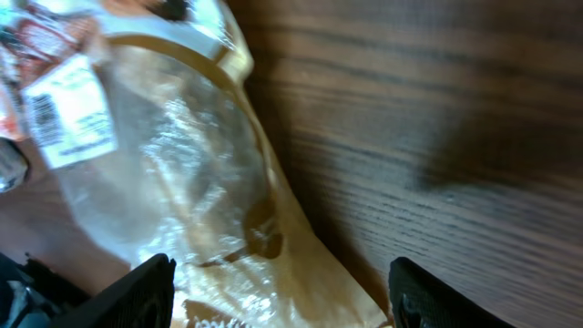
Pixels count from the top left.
Report the depth value at the surface at <203, 87>. [centimeters]
Answer: 11.2 cm.
If you measured straight from the surface at <419, 124> to the surface at <110, 24> with a ruler, what would you get, in centimeters?
Answer: 12.2 cm.
I want to know how far the surface at <329, 211> is from the surface at <216, 170>. [centimeters]
Answer: 5.3 cm.
Say whether the surface at <329, 211> sits closer to the lens than the surface at <491, 231> does. (yes/no)
Answer: No.
How far away does the surface at <216, 170> sit from the point where this was shot, in centimeters?
Answer: 12.2 cm.
